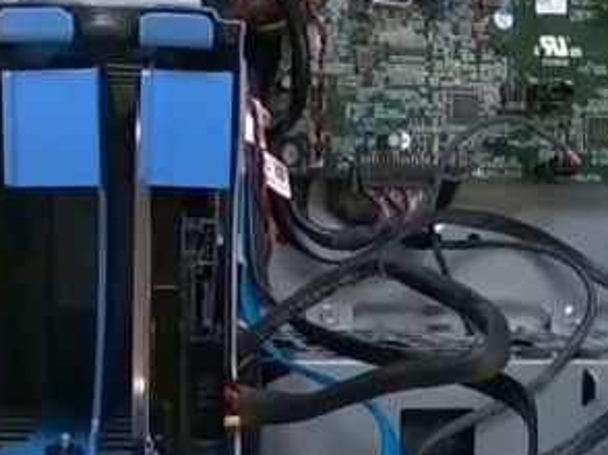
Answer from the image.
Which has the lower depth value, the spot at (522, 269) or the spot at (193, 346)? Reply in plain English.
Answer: The spot at (193, 346) is nearer.
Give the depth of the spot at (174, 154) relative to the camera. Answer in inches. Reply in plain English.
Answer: The camera is 7.2 inches from the spot at (174, 154).
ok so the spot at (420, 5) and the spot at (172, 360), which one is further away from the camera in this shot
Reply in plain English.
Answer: Looks like the spot at (420, 5).
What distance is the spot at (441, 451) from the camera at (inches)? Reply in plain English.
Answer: 10.0 inches from the camera.
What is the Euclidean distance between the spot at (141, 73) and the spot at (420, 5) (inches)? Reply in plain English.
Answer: My estimate is 7.3 inches.
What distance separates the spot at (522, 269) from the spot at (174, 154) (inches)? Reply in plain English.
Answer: About 8.5 inches apart.
